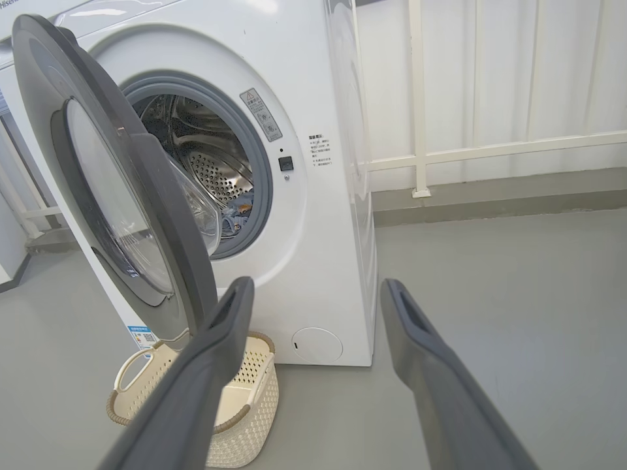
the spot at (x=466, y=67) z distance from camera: 1014 mm.
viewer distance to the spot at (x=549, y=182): 1087 mm.
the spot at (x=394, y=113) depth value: 1073 mm.
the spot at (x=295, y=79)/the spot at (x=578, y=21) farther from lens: The spot at (x=578, y=21).
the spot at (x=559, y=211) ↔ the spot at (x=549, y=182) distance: 116 mm.
